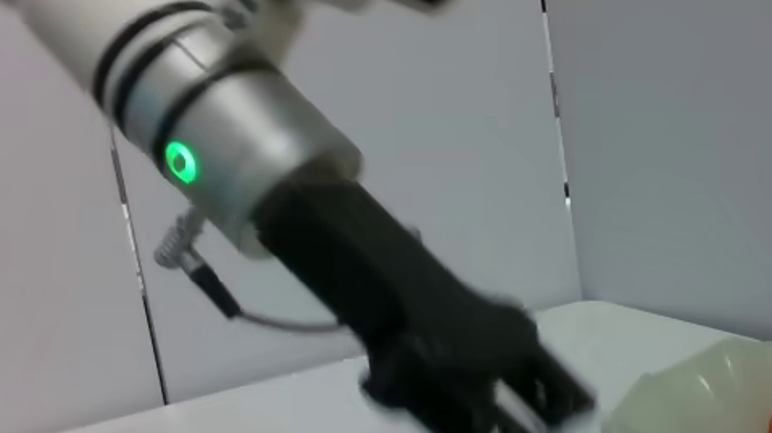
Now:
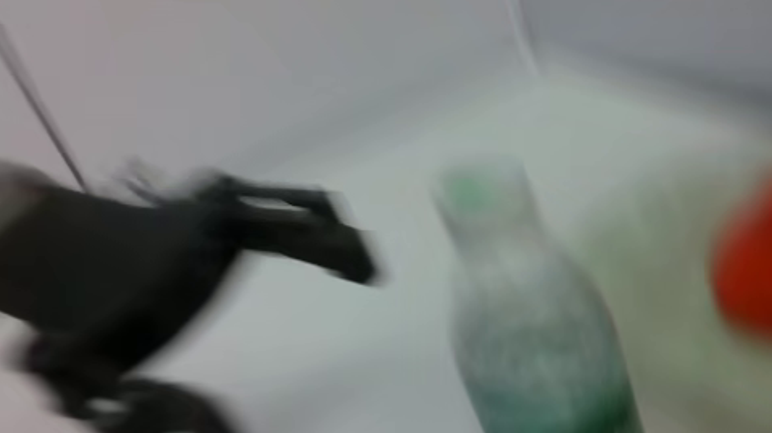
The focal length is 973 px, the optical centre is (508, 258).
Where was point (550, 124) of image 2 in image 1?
[604, 352]
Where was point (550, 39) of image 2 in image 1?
[608, 296]
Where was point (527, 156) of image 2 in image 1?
[580, 370]
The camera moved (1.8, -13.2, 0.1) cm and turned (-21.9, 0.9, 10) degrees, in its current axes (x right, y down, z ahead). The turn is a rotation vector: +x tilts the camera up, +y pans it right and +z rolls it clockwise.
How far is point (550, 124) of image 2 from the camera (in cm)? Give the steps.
In image 1: (604, 352)
Lens distortion: small
Without the rotation = (604, 352) rotated by (21.9, -0.9, -10) degrees = (574, -44)
Parallax in y = -44 - 124 = -168 px
Pixels from centre = -44 - 258 = -302 px
Depth = (focal length * move down - pixels from centre * move ahead) / parallax = (973 * (-13.2) - (-302) * 0.1) / (-168) = (-12843.6 - (-30.2)) / (-168) = -12813.4 / (-168) = 76.3 cm
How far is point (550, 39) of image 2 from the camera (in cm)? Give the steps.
In image 1: (608, 296)
Lens distortion: small
Without the rotation = (608, 296) rotated by (21.9, -0.9, -10) degrees = (570, -106)
Parallax in y = -106 - 39 = -145 px
Pixels from centre = -106 - 258 = -364 px
Depth = (focal length * move down - pixels from centre * move ahead) / parallax = (973 * (-13.2) - (-364) * 0.1) / (-145) = (-12843.6 - (-36.4)) / (-145) = -12807.2 / (-145) = 88.3 cm
